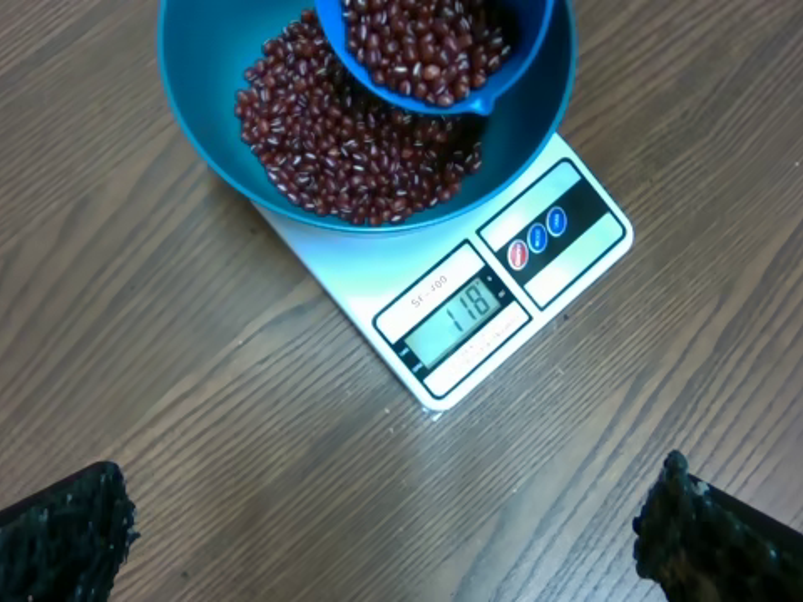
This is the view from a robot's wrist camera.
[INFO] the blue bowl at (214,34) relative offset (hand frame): 8.4 centimetres to the left, 7.4 centimetres up, 20.6 centimetres forward
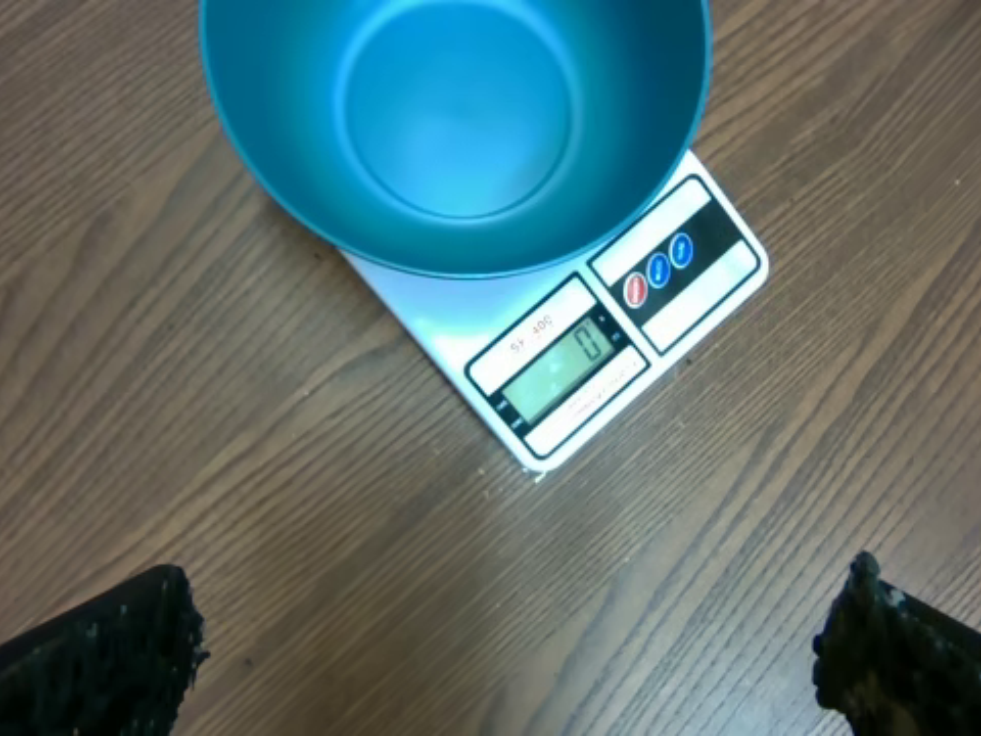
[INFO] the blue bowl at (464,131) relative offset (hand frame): 2.4 centimetres to the left, 3.9 centimetres up, 22.2 centimetres forward
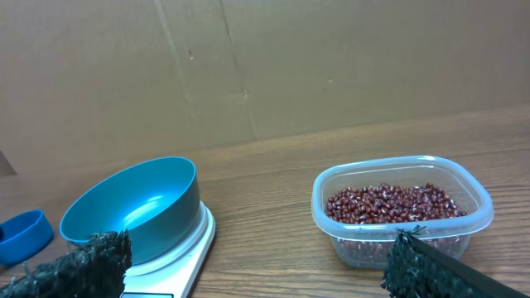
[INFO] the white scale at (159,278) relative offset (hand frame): 11.9 centimetres to the left, 19.1 centimetres down, 14.2 centimetres forward
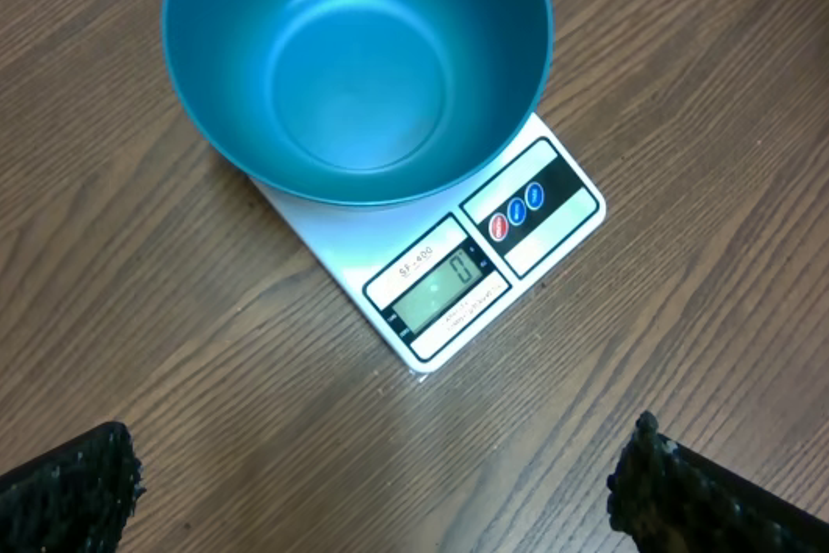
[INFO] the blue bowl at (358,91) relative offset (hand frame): 1.5 centimetres to the left, 3.9 centimetres up, 22.1 centimetres forward
